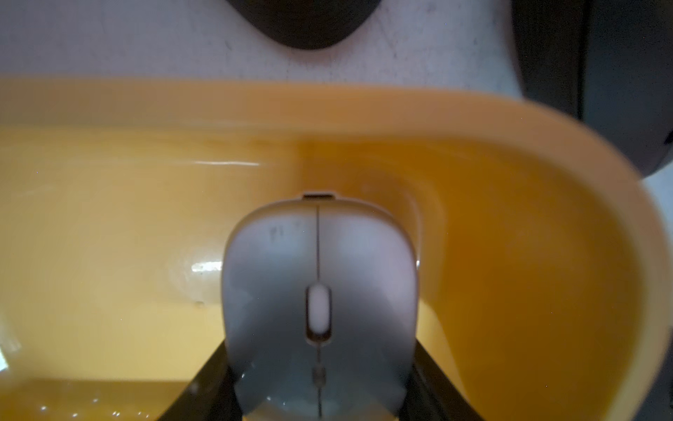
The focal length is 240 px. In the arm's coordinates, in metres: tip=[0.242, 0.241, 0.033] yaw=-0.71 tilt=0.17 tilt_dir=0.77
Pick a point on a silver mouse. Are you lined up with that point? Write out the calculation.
Silver mouse: at (309, 288)
Where the gripper would land: (328, 344)
Gap right in the image ~ -0.006 m
Gap up in the image ~ 0.039 m
Image right, in the arm's axes = (cos(yaw), sin(yaw)) = (cos(-0.71), sin(-0.71)) = (0.758, -0.652)
Image up, in the arm's axes = (-sin(yaw), cos(yaw)) = (0.652, 0.758)
Move = gap right * image right + gap up * image up = -0.006 * (0.758, -0.652) + 0.039 * (0.652, 0.758) = (0.021, 0.033) m
Target = tip + move = (0.242, 0.241) + (0.021, 0.033) = (0.263, 0.274) m
Length of the move = sqrt(0.021**2 + 0.033**2) = 0.039 m
Lined up (within 0.02 m)? 0.039 >= 0.02, so no
